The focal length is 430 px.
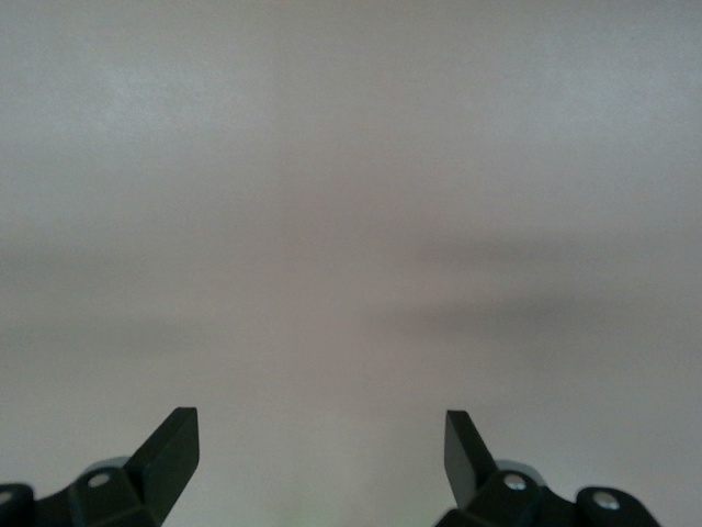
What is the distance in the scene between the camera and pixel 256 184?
0.48 metres

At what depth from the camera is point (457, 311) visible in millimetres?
525

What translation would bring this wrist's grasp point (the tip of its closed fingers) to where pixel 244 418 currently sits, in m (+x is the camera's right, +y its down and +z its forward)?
(-0.133, 0.141, 0.390)

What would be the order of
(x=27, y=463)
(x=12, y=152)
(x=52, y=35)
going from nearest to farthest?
(x=52, y=35), (x=12, y=152), (x=27, y=463)

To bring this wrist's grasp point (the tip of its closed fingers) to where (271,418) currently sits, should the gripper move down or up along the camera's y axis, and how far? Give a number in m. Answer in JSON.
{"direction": "down", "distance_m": 0.142}

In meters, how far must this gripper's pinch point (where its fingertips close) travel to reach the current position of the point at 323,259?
0.35

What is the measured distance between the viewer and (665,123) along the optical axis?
0.47m

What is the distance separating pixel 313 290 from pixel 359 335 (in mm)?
81

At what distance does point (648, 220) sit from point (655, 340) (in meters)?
0.16

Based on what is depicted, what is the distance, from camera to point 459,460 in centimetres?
12.7

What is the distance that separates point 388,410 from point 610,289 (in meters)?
0.32

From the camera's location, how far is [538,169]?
0.48 metres

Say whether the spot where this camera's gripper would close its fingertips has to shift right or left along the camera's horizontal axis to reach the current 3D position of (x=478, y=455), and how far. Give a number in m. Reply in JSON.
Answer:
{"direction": "right", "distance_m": 0.046}

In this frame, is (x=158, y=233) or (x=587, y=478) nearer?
(x=158, y=233)

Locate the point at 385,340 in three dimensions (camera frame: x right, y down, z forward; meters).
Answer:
(0.040, 0.095, 0.532)

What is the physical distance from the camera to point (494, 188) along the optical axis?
0.49 m

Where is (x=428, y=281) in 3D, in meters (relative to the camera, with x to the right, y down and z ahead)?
(0.090, 0.020, 0.513)

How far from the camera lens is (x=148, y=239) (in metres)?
0.49

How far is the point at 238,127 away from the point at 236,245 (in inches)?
5.18

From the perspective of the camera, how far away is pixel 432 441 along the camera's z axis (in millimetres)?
572

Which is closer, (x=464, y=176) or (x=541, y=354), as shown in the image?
(x=464, y=176)

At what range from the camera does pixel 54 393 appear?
53.6 centimetres

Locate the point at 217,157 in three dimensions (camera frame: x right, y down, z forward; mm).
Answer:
(-151, -119, 470)

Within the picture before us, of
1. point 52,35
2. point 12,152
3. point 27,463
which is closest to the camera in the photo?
point 52,35

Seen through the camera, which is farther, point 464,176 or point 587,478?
point 587,478

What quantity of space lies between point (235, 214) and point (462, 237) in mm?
265

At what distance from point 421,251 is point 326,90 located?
210 millimetres
